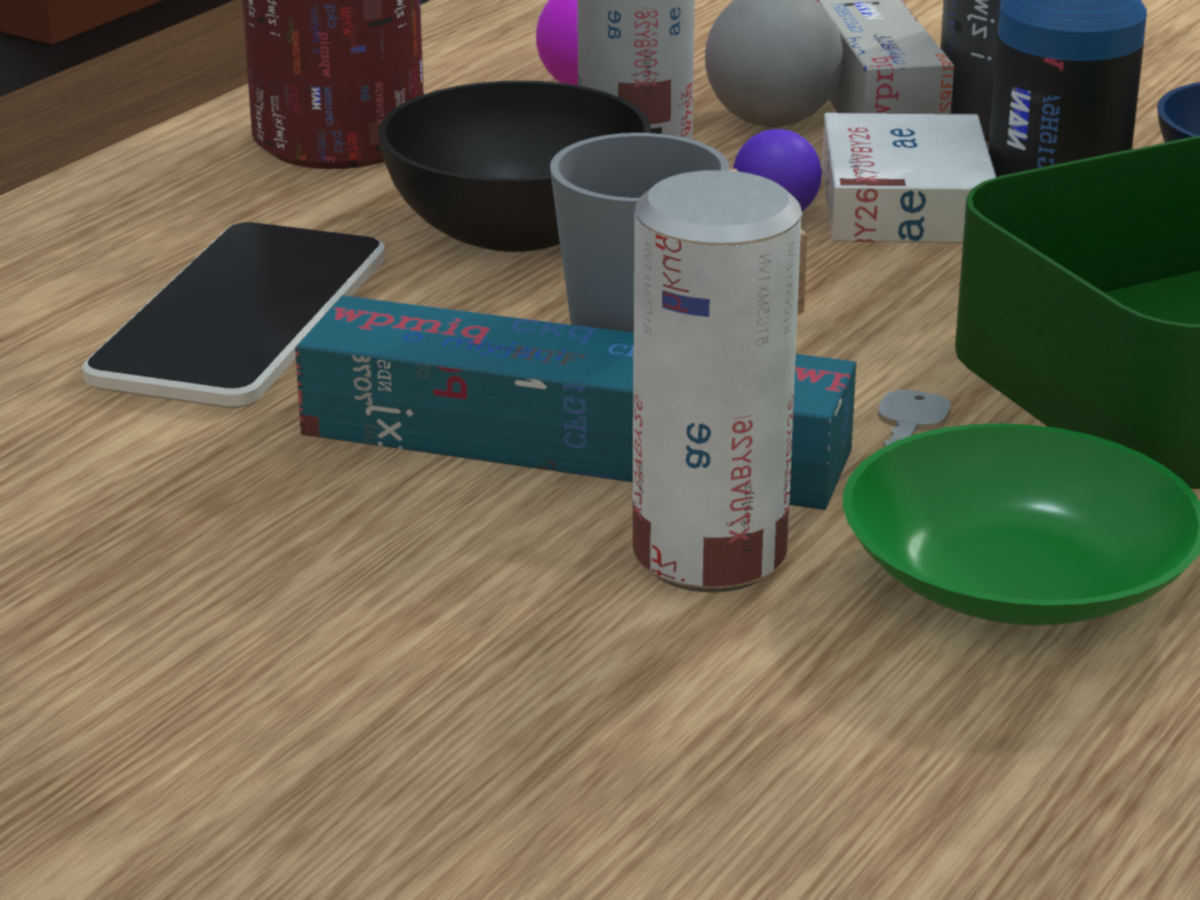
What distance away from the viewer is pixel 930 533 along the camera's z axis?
85.6 centimetres

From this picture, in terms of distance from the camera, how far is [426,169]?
3.390 feet

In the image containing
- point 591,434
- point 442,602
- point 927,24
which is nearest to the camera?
point 442,602

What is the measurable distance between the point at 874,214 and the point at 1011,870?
43.6 cm

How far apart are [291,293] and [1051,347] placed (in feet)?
1.024

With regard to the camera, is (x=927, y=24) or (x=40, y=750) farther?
(x=927, y=24)

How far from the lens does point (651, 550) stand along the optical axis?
0.829 metres

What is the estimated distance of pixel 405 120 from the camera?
3.606 ft

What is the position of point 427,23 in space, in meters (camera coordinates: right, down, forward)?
(-0.093, -0.231, 1.339)

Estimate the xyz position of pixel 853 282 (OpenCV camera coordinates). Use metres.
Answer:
(0.107, -0.071, 1.047)

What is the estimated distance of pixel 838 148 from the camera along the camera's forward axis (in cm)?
110.9

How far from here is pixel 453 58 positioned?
129.0 centimetres

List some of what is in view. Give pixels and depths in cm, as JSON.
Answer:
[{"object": "phone", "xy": [234, 315], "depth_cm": 100.0}]

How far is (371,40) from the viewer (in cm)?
112.7

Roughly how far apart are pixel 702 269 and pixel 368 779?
18.7 cm

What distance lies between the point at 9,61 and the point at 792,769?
2.676m

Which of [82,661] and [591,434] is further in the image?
[591,434]

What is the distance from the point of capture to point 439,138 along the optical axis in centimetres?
111.7
